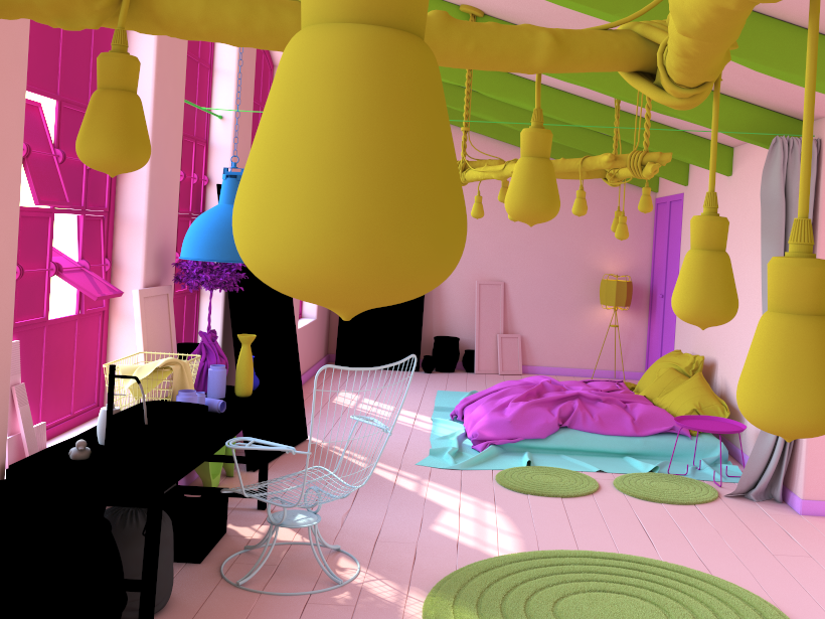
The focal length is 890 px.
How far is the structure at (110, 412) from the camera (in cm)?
420.5
